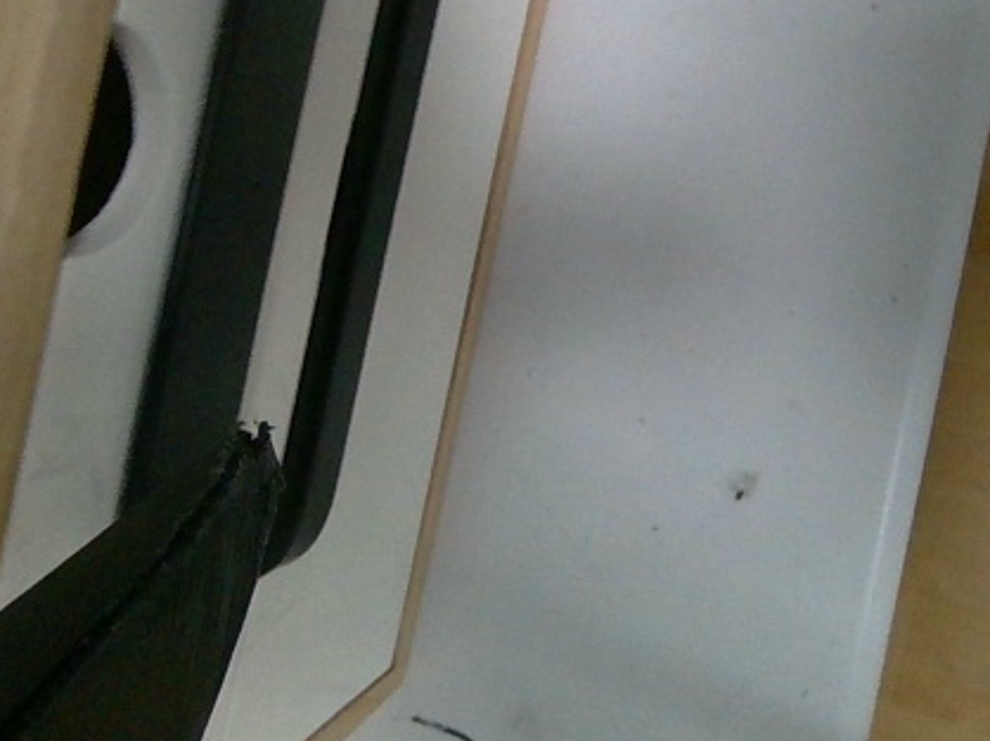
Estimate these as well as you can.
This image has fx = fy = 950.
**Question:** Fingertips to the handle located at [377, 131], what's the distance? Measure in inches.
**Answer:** 3.9 in

